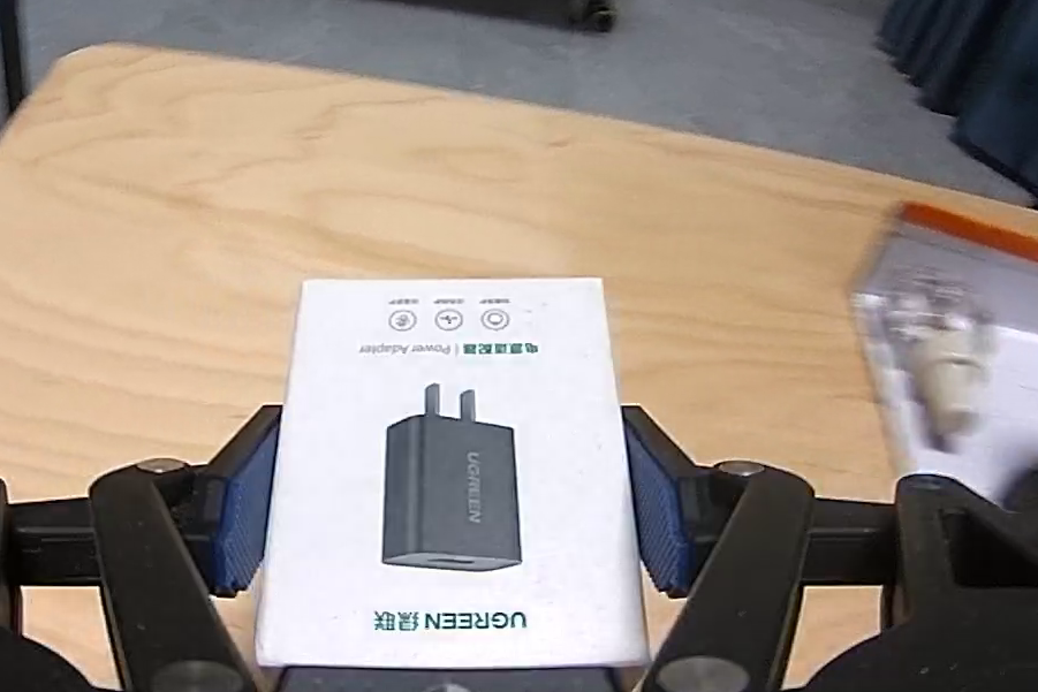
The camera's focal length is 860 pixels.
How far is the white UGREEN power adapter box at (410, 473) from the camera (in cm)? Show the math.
Physical size ≈ 5.5 cm
Opposite edges: (276, 474), (627, 473)
Apparent size = sqrt((627 - 276)^2 + (474 - 473)^2) = 351 px
Distance from the camera = focal length * physical size / apparent size = 860 * 5.5 / 351 = 13.5 cm
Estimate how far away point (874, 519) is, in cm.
8.9
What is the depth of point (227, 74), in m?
0.382
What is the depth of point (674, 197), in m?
0.377
